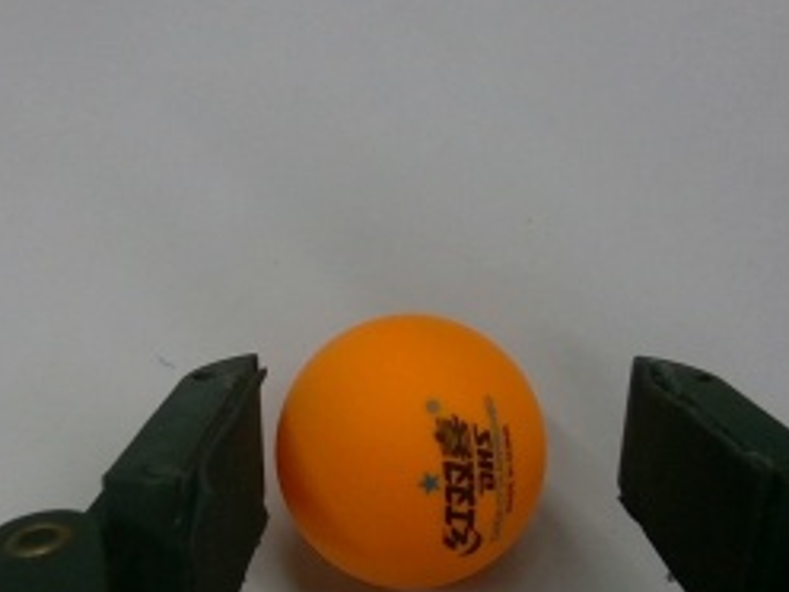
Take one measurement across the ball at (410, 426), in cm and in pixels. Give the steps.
True span ≈ 3.7 cm
Opposite edges: (410, 316), (410, 587)
Apparent span = 587 - 316 = 271 px
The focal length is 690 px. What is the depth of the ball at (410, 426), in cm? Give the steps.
Depth = focal length * true span / apparent span = 690 * 3.7 / 271 = 9.4 cm
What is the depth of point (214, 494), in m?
0.07
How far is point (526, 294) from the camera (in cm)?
14.0
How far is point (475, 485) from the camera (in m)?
0.09
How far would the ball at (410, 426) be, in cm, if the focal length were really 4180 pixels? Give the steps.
Depth = focal length * true span / apparent span = 4180 * 3.7 / 271 = 57.1 cm
